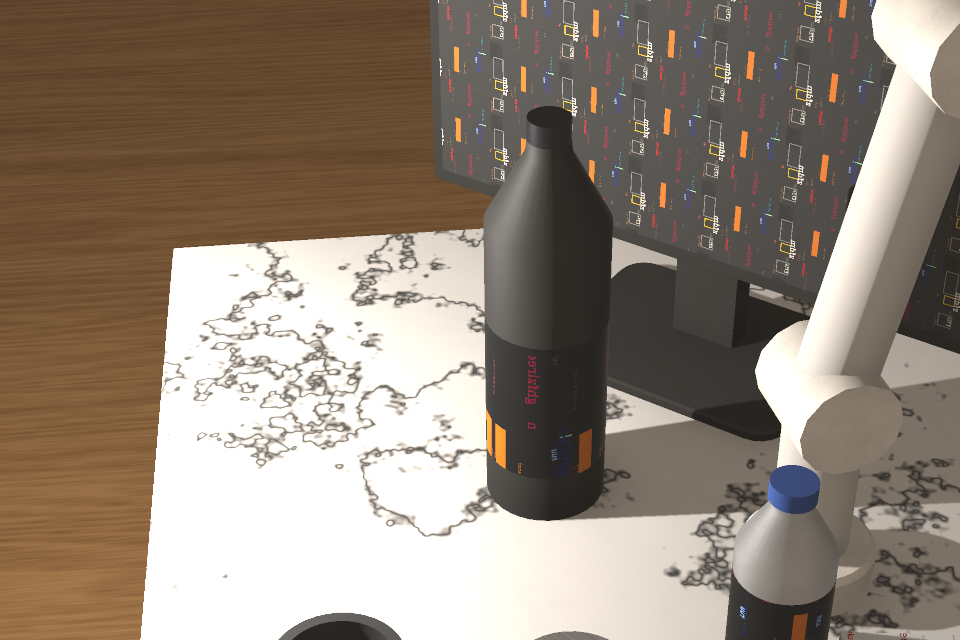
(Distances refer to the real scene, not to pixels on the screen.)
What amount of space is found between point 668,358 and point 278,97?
182.8cm

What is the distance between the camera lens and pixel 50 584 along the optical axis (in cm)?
208.8

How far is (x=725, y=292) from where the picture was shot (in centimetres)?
139.9

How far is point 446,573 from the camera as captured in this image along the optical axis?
122.4cm

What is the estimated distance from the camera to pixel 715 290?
140.4cm

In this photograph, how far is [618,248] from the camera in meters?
1.570

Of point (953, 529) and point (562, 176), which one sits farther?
point (953, 529)

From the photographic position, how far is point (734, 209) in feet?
4.397

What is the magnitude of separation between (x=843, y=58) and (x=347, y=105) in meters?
1.939

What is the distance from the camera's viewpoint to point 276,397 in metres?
1.395

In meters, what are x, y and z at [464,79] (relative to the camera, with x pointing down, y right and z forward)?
(-0.200, -0.013, 1.434)

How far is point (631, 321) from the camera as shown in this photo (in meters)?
1.458

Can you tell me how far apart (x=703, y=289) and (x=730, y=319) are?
3.3cm

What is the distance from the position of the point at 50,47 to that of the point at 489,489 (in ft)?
7.408

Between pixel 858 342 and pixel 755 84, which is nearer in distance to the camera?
pixel 858 342

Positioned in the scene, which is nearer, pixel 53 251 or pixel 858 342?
pixel 858 342

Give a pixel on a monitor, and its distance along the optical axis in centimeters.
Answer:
(691, 167), 134.4 centimeters

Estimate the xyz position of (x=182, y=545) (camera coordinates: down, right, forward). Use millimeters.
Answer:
(163, -216, 1252)
